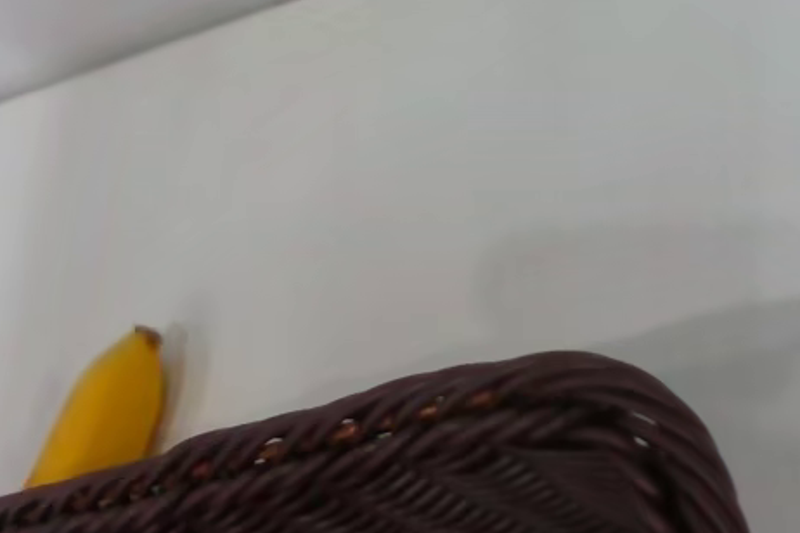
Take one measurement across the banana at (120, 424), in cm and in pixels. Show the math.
True size ≈ 3.8 cm
Endpoints: (70, 398), (151, 440)
Size in pixels = √((151 - 70)² + (440 - 398)²) = 91 px
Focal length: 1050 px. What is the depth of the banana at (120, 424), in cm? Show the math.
Distance = focal length × true size / size in pixels = 1050 × 3.8 / 91 = 43.8 cm
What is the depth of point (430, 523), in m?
0.276
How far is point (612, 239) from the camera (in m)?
0.359
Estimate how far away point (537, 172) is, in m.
0.383
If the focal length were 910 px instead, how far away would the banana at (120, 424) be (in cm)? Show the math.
Distance = focal length × true size / size in pixels = 910 × 3.8 / 91 = 38.0 cm
